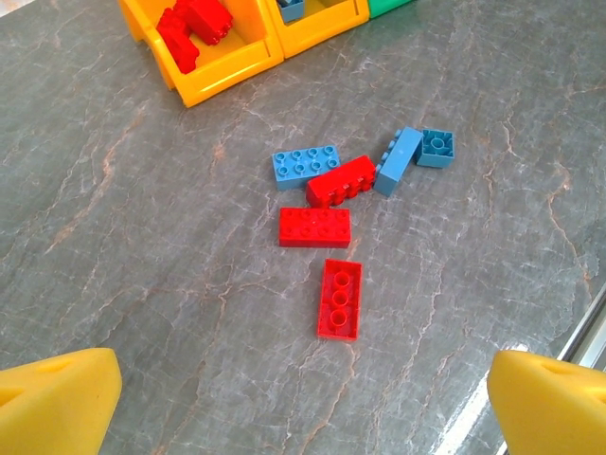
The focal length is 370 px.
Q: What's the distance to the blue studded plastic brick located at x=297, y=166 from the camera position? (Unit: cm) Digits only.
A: 35.8
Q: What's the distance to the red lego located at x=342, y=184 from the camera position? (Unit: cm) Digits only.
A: 34.1
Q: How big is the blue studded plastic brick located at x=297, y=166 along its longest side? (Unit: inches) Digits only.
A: 2.5
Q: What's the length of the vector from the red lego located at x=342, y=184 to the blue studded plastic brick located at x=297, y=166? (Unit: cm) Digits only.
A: 4.8
